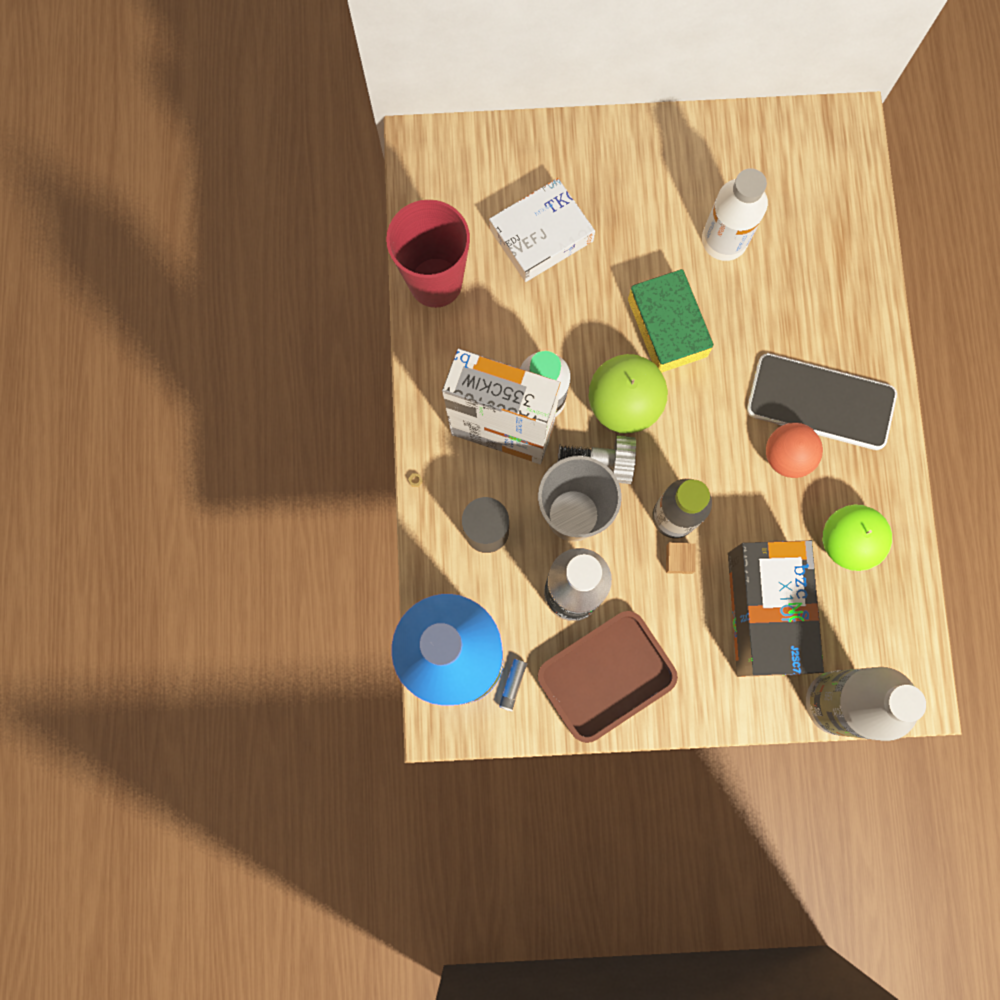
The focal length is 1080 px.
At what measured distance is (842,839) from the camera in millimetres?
1633

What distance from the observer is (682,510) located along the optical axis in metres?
1.006

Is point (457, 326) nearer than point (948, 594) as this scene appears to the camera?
Yes

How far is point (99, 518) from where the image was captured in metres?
1.732

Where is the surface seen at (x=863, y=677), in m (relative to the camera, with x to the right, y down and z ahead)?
(0.317, 0.155, 0.941)

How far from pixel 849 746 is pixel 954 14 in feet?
4.181

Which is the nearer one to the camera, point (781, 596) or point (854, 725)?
point (854, 725)

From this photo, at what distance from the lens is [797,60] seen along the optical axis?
44.43 inches

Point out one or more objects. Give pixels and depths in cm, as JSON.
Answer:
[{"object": "box", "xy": [541, 229], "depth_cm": 113.8}, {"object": "sponge", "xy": [670, 320], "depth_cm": 111.0}]

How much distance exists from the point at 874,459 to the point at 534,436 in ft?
1.220

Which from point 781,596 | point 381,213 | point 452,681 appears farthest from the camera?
point 381,213

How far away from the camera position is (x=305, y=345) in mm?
1783

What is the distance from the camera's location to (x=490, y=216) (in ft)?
3.842

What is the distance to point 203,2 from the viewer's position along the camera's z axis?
1.900m

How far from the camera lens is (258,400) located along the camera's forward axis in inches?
69.52

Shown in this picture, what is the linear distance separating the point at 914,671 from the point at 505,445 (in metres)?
0.468

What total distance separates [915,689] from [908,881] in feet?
2.910

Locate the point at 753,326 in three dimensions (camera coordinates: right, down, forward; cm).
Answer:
(26.9, -18.4, 114.6)
